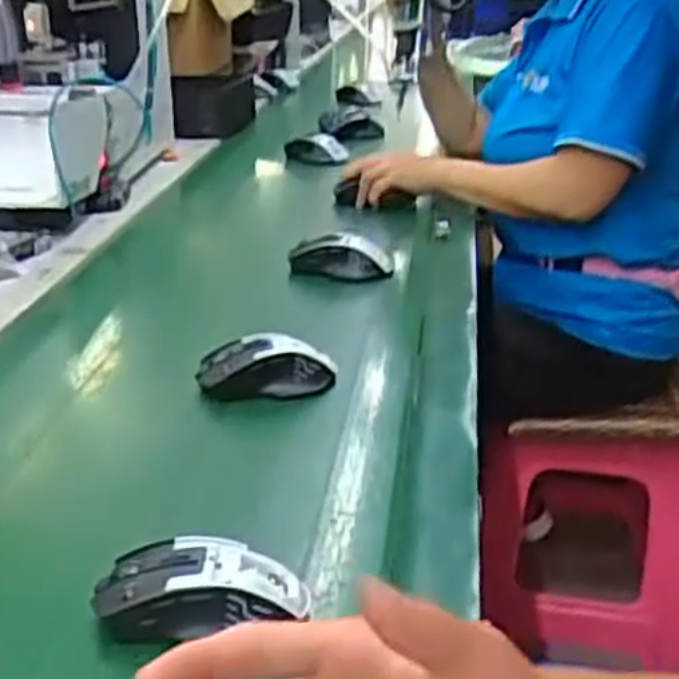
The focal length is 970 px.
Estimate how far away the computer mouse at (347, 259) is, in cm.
107.1
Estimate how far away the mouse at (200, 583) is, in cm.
53.5
